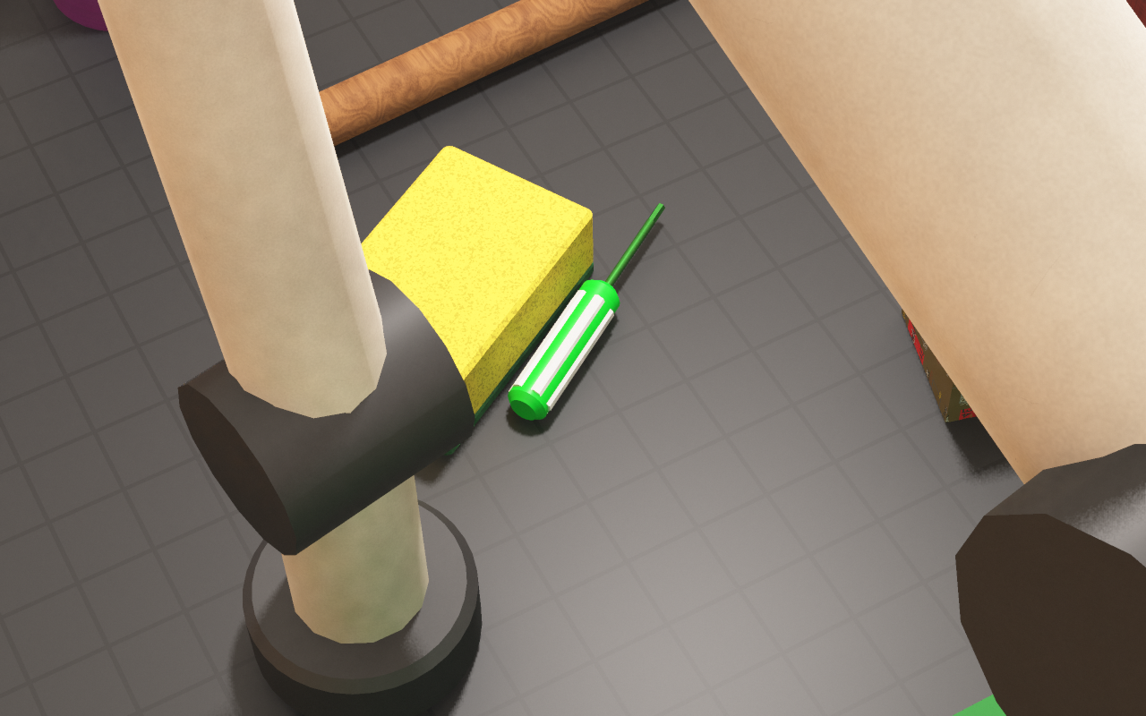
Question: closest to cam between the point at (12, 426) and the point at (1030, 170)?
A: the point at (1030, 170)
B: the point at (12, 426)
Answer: A

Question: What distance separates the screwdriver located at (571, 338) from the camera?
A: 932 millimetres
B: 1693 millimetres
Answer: A

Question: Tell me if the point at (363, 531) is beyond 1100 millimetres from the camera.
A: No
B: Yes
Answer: A

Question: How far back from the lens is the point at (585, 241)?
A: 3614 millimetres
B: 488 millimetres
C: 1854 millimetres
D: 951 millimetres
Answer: D

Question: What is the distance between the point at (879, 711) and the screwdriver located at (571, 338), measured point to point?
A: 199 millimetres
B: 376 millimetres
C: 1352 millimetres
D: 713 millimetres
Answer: A

